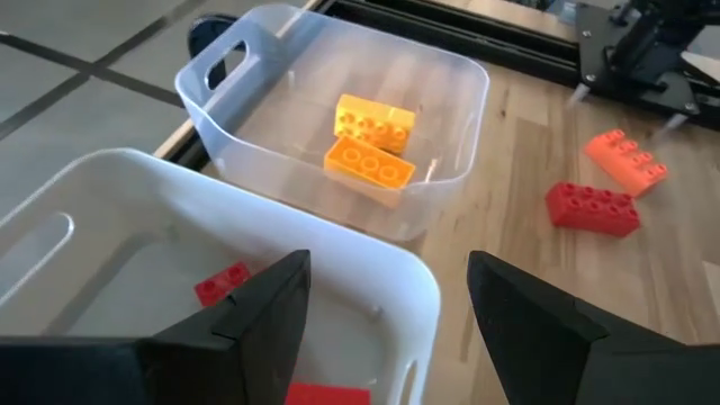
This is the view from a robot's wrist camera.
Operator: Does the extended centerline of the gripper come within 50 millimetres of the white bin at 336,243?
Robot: Yep.
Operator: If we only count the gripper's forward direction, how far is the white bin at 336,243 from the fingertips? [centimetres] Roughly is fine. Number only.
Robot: 7
